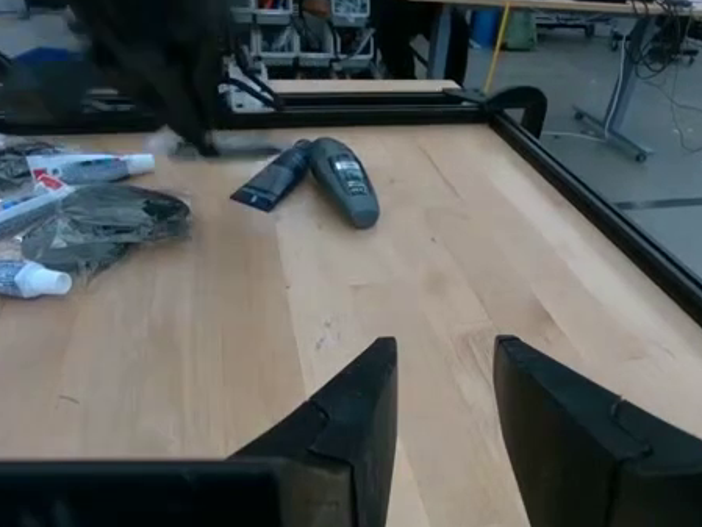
Q1. Give the depth of the small blue bottle @ (272,177) relative to the camera. Use m. Format: JSON
A1. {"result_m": 0.491}

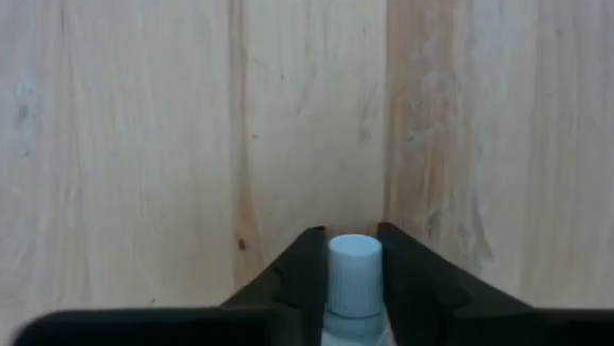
Q2. Give the depth of the capped tube @ (353,289) relative to the camera. Use m. Format: JSON
A2. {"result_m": 0.087}

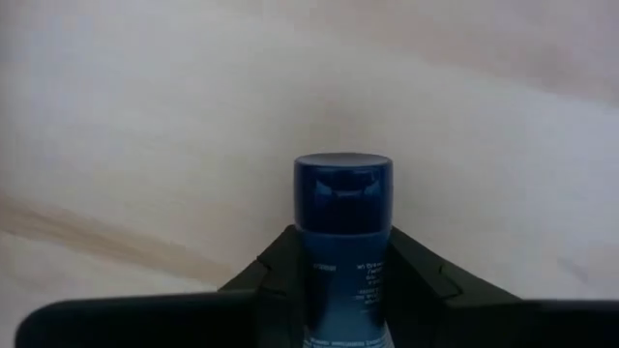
Q3. Give the depth of the dark blue mini bottle @ (344,209) relative to the camera. Use m. Format: JSON
A3. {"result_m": 0.081}

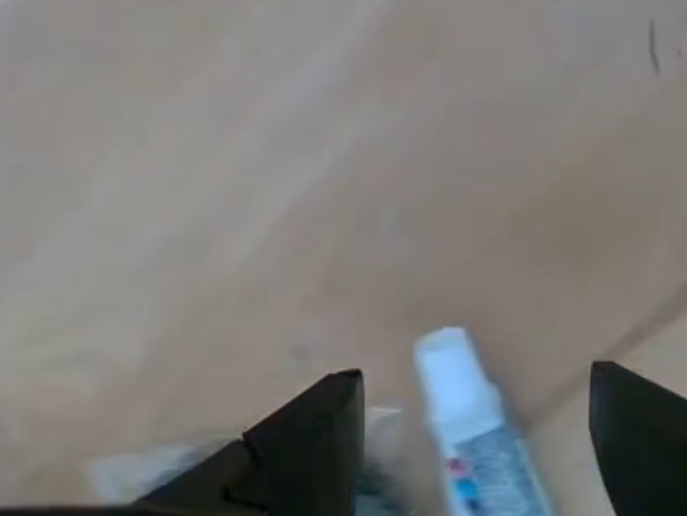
Q4. Give the depth of the point at (24,259) relative to the camera. Use m. Format: JSON
A4. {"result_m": 0.195}

